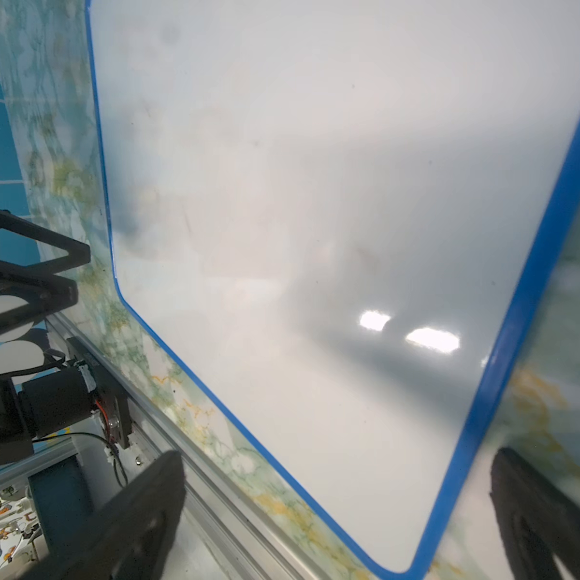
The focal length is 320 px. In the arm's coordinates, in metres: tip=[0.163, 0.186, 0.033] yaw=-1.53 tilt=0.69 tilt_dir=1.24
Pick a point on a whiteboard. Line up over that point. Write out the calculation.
Whiteboard: at (342, 153)
Going straight down, the gripper lands at: (380, 416)
Gap right in the image ≈ -0.018 m
Gap up in the image ≈ 0.086 m
Image right, in the arm's axes = (cos(yaw), sin(yaw)) = (cos(-1.53), sin(-1.53)) = (0.041, -0.999)
Image up, in the arm's axes = (-sin(yaw), cos(yaw)) = (0.999, 0.041)
Move = gap right * image right + gap up * image up = -0.018 * (0.041, -0.999) + 0.086 * (0.999, 0.041) = (0.085, 0.022) m
New position = tip + move = (0.163, 0.186) + (0.085, 0.022) = (0.248, 0.208) m
Distance to move = sqrt(0.085^2 + 0.022^2) = 0.088 m
Already lined up (within 0.02 m)? 0.088 >= 0.02, so no
